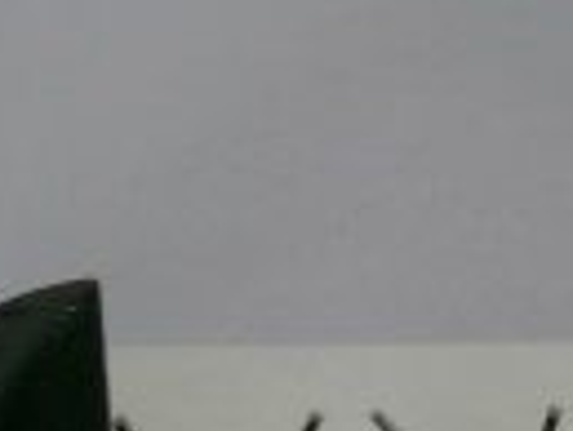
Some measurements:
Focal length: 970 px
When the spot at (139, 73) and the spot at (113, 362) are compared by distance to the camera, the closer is the spot at (113, 362).
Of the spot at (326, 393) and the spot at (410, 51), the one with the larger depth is the spot at (410, 51).
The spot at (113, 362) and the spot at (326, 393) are 0.038 m apart.
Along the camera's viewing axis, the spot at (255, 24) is 0.314 m out.
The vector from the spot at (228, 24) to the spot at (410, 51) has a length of 0.058 m.
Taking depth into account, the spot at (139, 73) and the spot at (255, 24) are 0.047 m apart.
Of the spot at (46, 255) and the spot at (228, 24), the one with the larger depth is the spot at (228, 24).
